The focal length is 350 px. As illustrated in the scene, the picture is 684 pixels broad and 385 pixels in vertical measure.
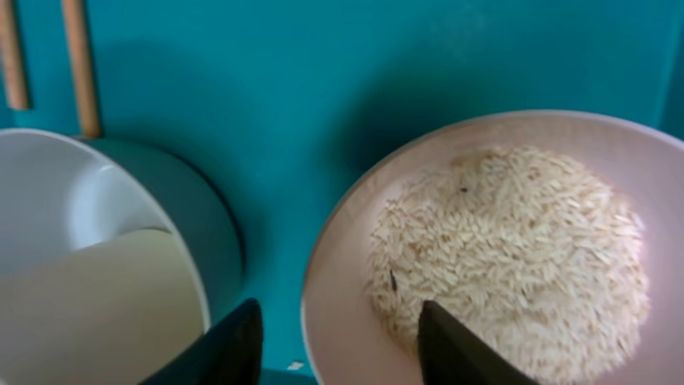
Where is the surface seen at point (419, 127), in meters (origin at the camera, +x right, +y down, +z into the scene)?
(0.031, -0.024, 0.133)

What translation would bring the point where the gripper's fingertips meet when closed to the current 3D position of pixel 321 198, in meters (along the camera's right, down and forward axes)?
(-0.007, -0.032, 0.053)

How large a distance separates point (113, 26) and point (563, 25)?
17.7 centimetres

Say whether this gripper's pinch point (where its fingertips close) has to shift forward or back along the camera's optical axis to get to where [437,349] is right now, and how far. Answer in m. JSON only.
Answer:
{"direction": "back", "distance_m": 0.017}

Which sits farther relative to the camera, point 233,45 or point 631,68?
point 233,45

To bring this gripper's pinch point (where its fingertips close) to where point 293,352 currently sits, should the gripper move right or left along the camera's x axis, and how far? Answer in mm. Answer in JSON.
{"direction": "left", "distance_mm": 22}

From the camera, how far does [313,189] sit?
0.485ft

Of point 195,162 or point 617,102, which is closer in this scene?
point 617,102

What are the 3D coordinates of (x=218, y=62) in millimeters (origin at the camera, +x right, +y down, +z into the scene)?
(-50, -53, 143)

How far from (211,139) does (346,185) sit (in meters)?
0.064

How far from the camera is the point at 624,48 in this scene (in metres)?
0.113

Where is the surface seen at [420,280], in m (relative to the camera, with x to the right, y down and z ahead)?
(0.028, 0.031, 0.118)

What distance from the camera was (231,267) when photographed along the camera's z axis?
14.8 cm

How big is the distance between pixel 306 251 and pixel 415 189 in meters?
0.064

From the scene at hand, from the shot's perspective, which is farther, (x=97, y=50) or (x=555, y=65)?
(x=97, y=50)

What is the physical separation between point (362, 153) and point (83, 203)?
0.448 feet

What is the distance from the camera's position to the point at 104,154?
0.111 metres

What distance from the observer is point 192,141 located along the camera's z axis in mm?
155

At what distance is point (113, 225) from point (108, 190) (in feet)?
0.060

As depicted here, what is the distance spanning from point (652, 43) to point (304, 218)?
0.451 ft

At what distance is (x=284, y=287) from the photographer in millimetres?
163

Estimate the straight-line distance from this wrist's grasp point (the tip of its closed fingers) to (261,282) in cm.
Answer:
8.0

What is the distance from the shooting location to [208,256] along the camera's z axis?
0.412 feet

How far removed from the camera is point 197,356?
6.3cm

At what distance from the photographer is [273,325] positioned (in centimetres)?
17.0
